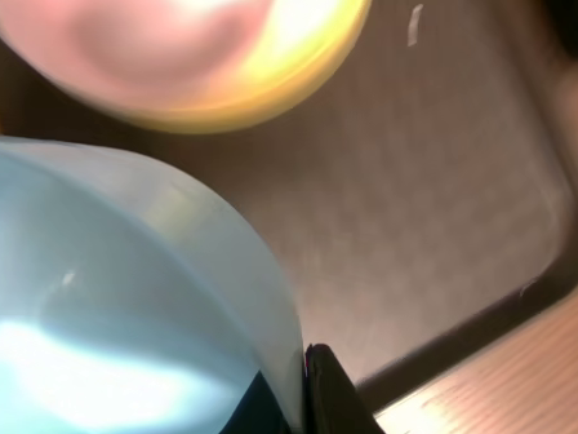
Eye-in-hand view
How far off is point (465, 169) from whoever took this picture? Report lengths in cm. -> 23.1 cm.
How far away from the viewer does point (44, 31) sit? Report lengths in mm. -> 193 mm.
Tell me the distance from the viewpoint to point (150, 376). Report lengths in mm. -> 129 mm.
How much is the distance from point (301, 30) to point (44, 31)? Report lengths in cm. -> 12.1 cm.
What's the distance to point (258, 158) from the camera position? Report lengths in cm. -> 21.6 cm.
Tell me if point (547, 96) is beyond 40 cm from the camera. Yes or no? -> No.
